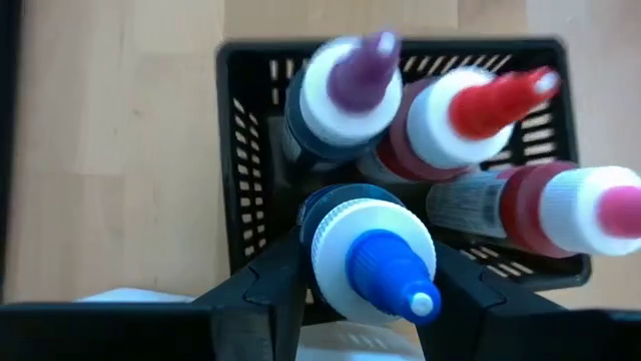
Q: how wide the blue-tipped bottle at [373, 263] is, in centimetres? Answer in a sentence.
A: The real width of the blue-tipped bottle at [373, 263] is roughly 2.7 centimeters.
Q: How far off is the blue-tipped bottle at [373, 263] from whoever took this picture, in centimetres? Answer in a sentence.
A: The blue-tipped bottle at [373, 263] sits 6.1 centimeters from the camera.
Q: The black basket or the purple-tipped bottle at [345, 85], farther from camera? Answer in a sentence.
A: In terms of distance to the camera, between the black basket and the purple-tipped bottle at [345, 85] the larger belongs to the black basket.
